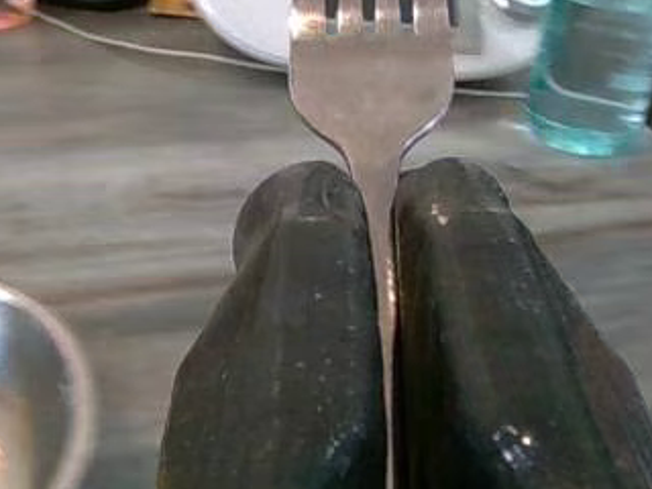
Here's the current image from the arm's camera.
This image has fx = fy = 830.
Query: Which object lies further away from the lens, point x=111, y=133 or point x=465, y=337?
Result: Point x=111, y=133.
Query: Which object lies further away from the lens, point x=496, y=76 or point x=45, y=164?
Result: Point x=496, y=76.
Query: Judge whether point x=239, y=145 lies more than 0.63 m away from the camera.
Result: No.
